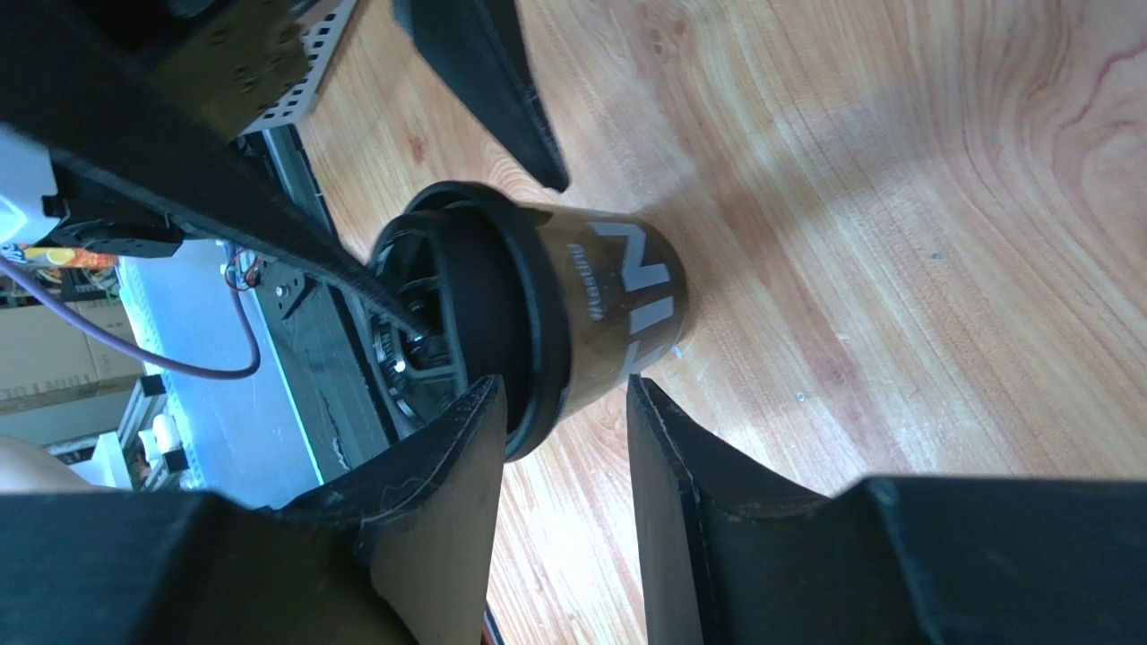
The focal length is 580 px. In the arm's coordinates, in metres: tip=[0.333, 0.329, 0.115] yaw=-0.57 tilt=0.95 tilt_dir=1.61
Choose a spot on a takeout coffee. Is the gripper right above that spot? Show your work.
Takeout coffee: at (619, 295)
Spot straight below the gripper: (728, 332)
Offset right in the picture ≈ -0.012 m
Offset up in the picture ≈ 0.020 m
Picture right, in the arm's axes = (cos(yaw), sin(yaw)) = (cos(-0.57), sin(-0.57)) = (0.842, -0.540)
Picture up, in the arm's axes = (-sin(yaw), cos(yaw)) = (0.540, 0.842)
Move = offset right * picture right + offset up * picture up = -0.012 * (0.842, -0.540) + 0.020 * (0.540, 0.842) = (0.001, 0.023) m
Goal = tip + move = (0.333, 0.329) + (0.001, 0.023) = (0.334, 0.352) m
Distance to move = sqrt(0.001^2 + 0.023^2) = 0.023 m
Lined up (within 0.02 m)? 0.023 >= 0.02, so no
